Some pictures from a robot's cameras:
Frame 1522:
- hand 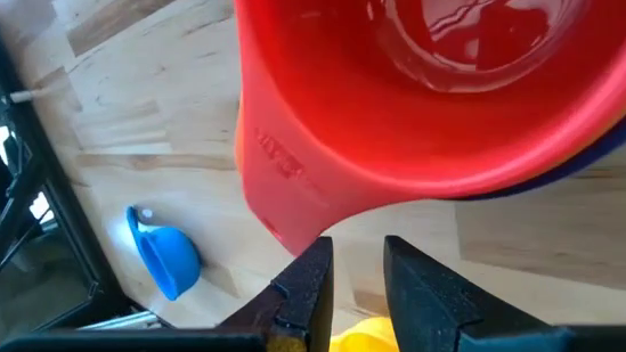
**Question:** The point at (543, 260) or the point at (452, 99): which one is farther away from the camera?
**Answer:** Farther: the point at (543, 260)

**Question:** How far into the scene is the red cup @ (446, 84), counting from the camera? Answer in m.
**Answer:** Estimated at 0.107 m.

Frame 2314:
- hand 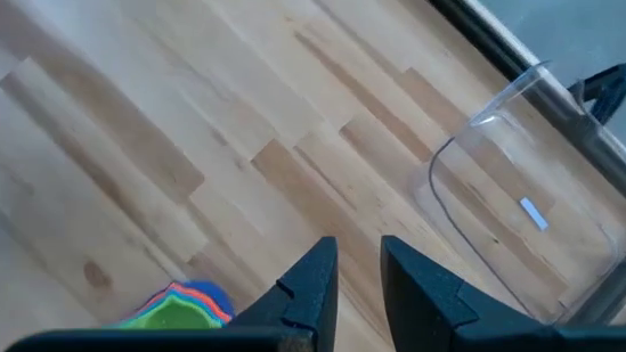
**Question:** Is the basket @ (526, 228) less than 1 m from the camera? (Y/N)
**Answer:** Y

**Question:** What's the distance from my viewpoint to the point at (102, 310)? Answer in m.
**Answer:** 0.388 m or so.

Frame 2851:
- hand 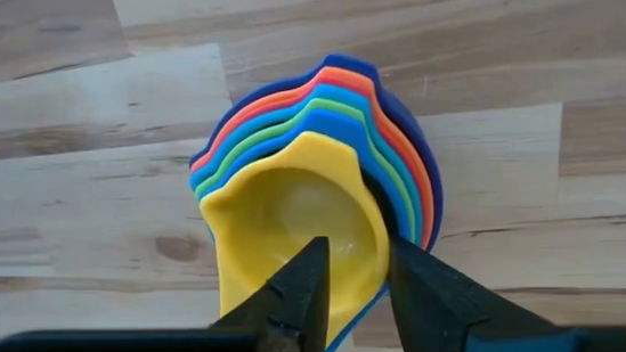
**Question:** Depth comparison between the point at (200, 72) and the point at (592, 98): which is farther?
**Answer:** Probably the point at (200, 72).

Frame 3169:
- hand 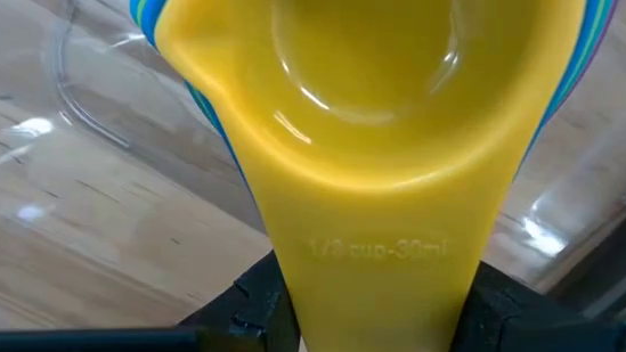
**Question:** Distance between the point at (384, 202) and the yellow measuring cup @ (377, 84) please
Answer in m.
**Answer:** Around 0.020 m, point to point.

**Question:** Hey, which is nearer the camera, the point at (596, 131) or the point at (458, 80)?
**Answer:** The point at (458, 80) is the nearer one.

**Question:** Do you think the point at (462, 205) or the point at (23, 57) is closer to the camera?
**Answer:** That would be the point at (462, 205).

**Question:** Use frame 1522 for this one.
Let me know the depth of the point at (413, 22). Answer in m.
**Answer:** The point at (413, 22) sits about 0.111 m away.

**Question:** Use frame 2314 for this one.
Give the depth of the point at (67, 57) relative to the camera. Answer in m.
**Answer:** I'd estimate 0.415 m.

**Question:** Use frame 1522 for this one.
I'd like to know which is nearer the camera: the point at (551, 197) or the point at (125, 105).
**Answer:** It's the point at (551, 197).

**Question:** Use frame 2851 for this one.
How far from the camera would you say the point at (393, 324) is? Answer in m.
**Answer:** Maybe 0.204 m.

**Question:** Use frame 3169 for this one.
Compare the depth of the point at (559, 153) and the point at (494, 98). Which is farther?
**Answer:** The point at (559, 153) lies farther out.

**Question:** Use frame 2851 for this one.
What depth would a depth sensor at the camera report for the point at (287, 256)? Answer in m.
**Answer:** Approximately 0.127 m.

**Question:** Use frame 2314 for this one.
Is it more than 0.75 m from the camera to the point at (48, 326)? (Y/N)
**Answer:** N

